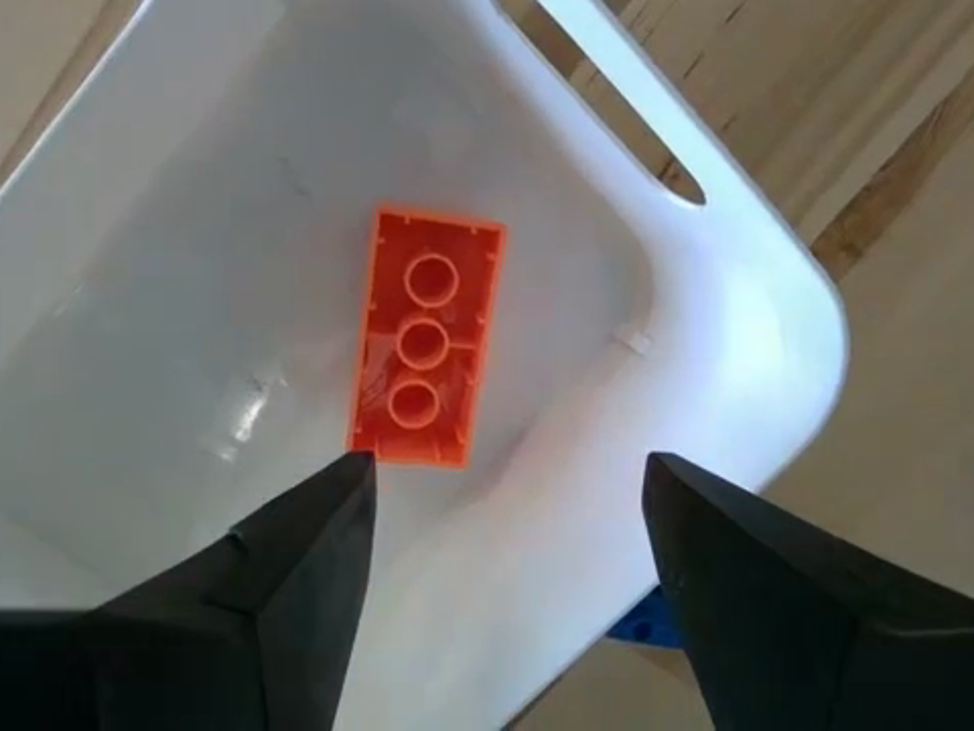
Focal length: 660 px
Operator: Approach-axis distance from fingertips to the orange block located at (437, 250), please. Give it in mm.
Robot: 63 millimetres
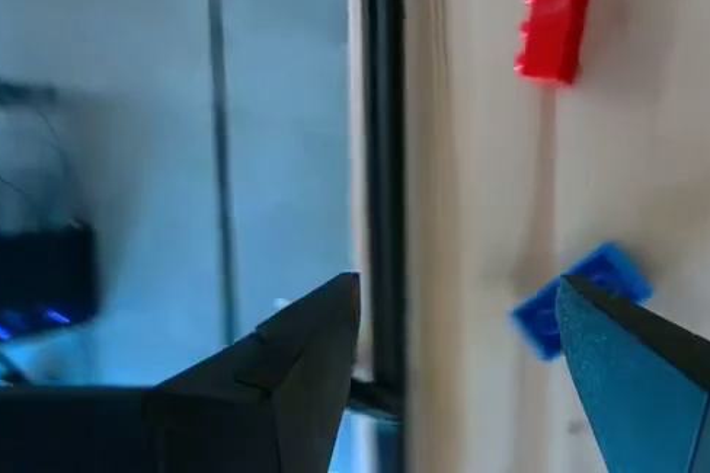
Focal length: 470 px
Operator: Approach-axis distance from fingertips to the red block located at (547, 63), please. Give it in mm.
Robot: 139 millimetres
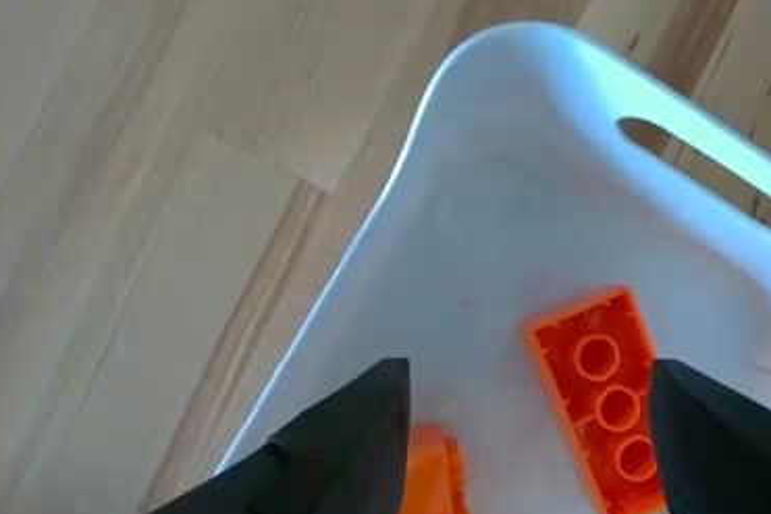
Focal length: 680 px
Operator: Approach-axis distance from fingertips to the orange block located at (591, 346), please. Give it in mm.
Robot: 80 millimetres
